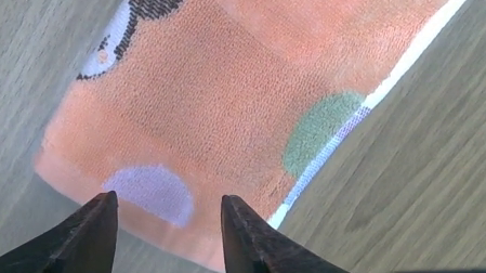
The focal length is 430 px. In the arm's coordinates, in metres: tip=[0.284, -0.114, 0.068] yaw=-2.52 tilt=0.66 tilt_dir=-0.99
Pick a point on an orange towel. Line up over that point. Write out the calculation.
Orange towel: at (274, 3)
Going straight down, the gripper lands at: (169, 175)
Offset right in the picture ~ 0.045 m
Offset up in the picture ~ 0.071 m
Picture right, in the arm's axes = (cos(yaw), sin(yaw)) = (cos(-2.52), sin(-2.52)) = (-0.813, -0.582)
Picture up, in the arm's axes = (-sin(yaw), cos(yaw)) = (0.582, -0.813)
Move = offset right * picture right + offset up * picture up = 0.045 * (-0.813, -0.582) + 0.071 * (0.582, -0.813) = (0.005, -0.084) m
Goal = tip + move = (0.284, -0.114) + (0.005, -0.084) = (0.289, -0.198) m
Distance to move = sqrt(0.005**2 + (-0.084)**2) = 0.084 m
Lined up to begin with (within 0.02 m)? 0.084 >= 0.02, so no
